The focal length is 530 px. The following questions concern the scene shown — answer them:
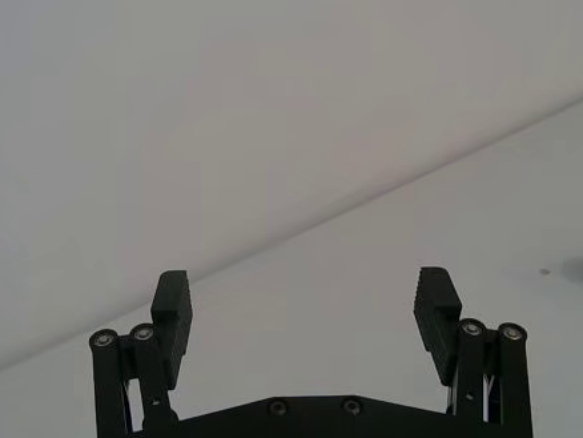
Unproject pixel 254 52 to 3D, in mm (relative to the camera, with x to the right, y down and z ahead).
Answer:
(-24, -109, 343)

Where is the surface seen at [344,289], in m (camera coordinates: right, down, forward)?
(0.035, 0.048, 0.353)

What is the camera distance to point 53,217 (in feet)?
1.073

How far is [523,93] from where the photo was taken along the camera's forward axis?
47.4cm

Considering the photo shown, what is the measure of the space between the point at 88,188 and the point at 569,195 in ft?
1.106

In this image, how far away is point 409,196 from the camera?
437mm

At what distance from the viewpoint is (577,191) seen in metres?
0.385

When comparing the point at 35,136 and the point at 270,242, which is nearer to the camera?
the point at 35,136

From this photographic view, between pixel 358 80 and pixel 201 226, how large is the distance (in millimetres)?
158

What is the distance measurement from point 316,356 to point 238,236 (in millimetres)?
126

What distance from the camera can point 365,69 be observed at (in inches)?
15.26

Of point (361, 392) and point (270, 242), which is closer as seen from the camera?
point (361, 392)

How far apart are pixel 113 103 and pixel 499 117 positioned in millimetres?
335

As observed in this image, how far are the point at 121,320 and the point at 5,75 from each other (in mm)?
180

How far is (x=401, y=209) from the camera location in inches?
16.64

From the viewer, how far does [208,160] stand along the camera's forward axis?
361mm

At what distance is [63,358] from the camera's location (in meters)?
0.346

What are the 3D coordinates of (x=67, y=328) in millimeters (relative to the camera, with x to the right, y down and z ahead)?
(-158, 77, 364)

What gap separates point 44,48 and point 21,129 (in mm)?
48

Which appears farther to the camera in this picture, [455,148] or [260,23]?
[455,148]

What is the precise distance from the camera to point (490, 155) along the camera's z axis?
461 millimetres
